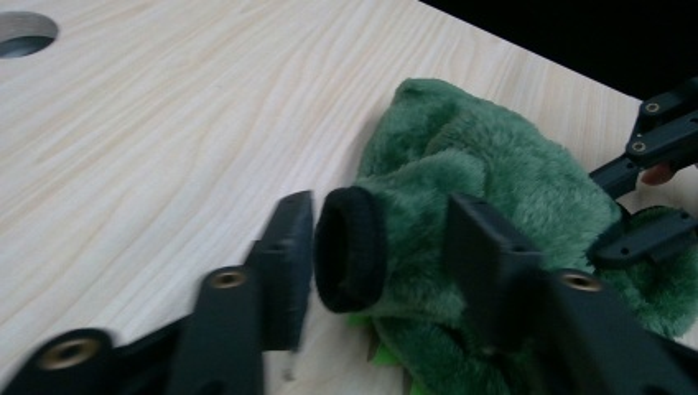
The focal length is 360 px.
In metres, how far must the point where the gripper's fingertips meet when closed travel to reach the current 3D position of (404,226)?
0.015

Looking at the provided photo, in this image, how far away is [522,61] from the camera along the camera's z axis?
0.317 metres

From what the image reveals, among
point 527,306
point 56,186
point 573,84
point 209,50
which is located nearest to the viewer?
point 527,306

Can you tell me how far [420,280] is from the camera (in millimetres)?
120

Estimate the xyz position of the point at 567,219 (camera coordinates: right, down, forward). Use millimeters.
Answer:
(84, 8, 137)

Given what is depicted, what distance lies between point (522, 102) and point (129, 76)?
28.5 cm

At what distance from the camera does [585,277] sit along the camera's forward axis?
0.068 meters

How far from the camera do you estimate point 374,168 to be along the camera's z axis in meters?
0.198

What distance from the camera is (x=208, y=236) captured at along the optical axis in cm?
17.8

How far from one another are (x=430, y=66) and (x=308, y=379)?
0.800 feet

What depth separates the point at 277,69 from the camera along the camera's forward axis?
254 mm

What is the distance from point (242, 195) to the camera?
0.194 m

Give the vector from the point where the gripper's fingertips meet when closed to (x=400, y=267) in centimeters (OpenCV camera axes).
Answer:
(0.8, 1.7, 1.1)

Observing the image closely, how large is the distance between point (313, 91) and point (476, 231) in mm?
192

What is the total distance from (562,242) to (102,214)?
206mm

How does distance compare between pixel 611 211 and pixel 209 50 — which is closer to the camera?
pixel 611 211

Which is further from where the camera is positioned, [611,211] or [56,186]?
[56,186]

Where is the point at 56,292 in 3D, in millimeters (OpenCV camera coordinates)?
(-126, 41, 152)

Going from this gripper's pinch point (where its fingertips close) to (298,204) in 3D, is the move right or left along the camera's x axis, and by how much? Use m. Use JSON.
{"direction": "left", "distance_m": 0.023}

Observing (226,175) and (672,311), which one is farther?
(226,175)

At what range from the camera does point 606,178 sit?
0.572 ft

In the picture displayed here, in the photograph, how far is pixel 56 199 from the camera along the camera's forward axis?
0.573 ft

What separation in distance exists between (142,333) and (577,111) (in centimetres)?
33.5

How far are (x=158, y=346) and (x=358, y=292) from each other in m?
0.051

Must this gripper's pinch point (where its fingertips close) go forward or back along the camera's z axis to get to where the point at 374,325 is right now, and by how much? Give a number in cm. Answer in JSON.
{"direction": "forward", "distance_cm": 4.5}

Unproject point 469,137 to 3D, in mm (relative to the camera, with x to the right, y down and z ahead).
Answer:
(54, -27, 158)

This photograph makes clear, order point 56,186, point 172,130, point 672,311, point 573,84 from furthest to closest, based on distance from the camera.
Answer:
1. point 573,84
2. point 172,130
3. point 56,186
4. point 672,311
